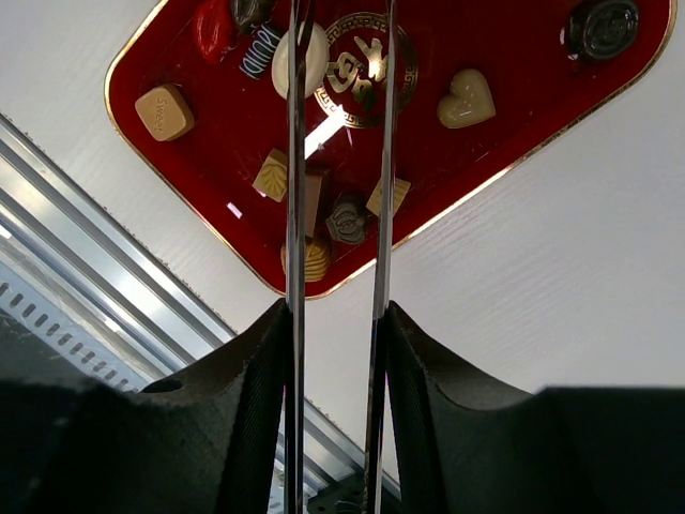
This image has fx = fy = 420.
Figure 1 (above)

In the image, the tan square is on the left.
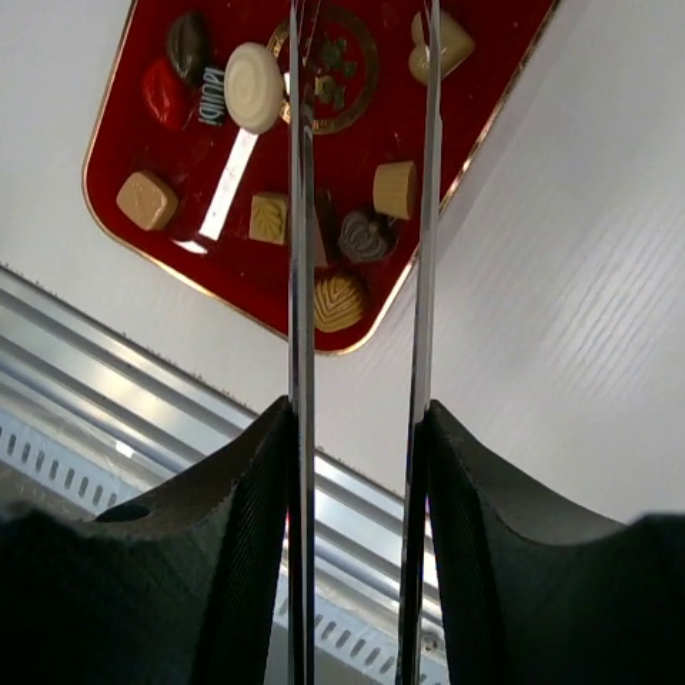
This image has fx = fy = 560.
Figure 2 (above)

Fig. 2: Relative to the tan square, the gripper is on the right.
